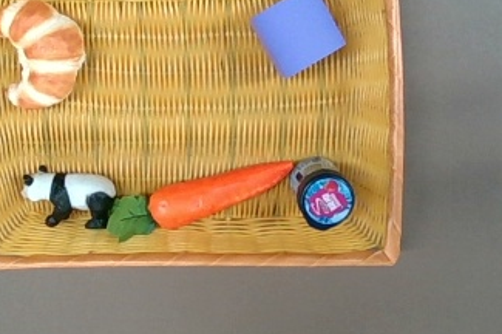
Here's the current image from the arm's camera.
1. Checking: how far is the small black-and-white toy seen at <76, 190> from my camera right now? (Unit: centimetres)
~56.6 cm
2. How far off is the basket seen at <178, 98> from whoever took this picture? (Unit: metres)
~0.583 m
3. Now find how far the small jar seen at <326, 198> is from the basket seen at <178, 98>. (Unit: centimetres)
~17.6 cm
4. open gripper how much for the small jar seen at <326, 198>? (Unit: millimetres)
~44 mm
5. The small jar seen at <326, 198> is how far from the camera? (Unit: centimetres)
~50.6 cm
